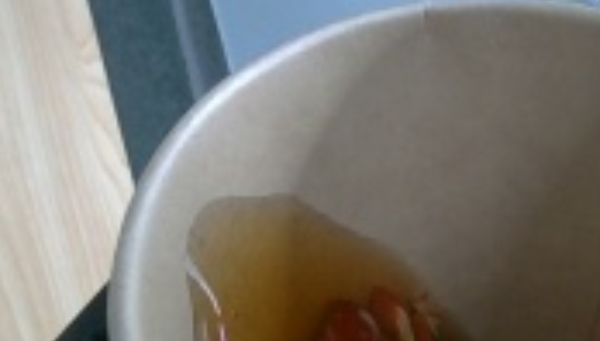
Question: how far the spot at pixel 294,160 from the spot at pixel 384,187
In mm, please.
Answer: 20mm

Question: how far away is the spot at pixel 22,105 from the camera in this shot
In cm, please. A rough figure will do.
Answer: 47cm

